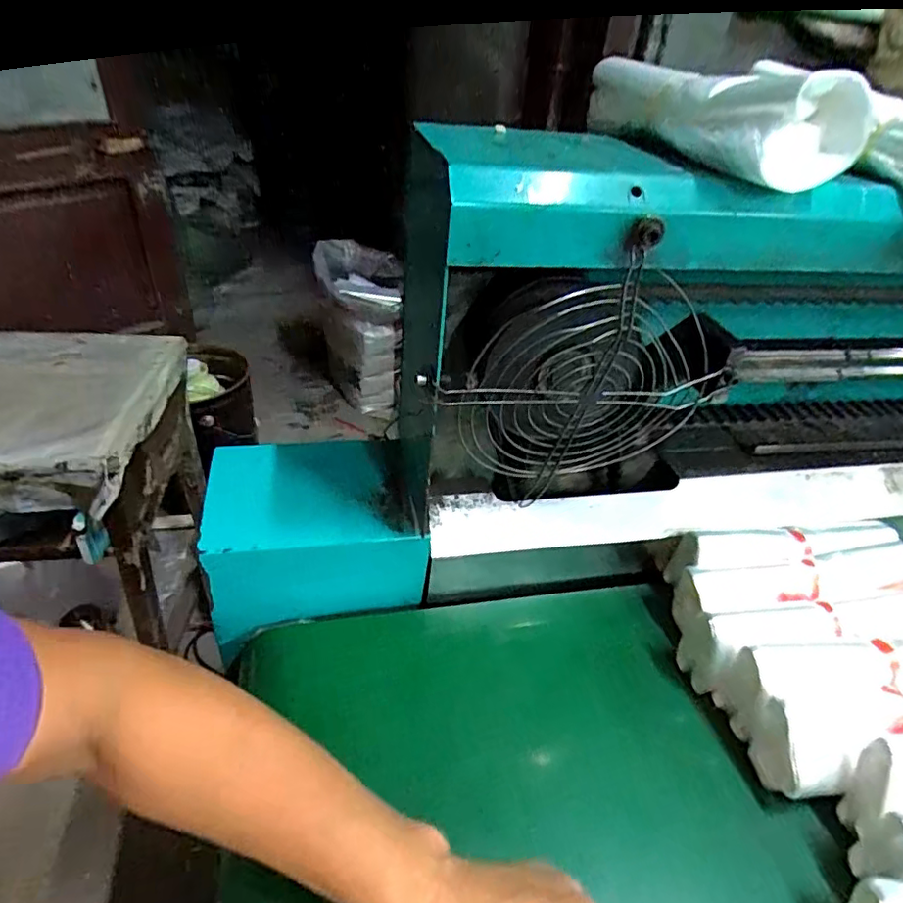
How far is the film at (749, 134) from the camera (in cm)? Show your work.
Opposite edges: (590, 98), (870, 136)
Physical span ≈ 17.5 cm
Apparent span = √((870 - 590)² + (136 - 98)²) = 283 px
Focal length ≈ 570 px
Distance = focal length · physical span / apparent span = 570 · 17.5 / 283 = 35.2 cm
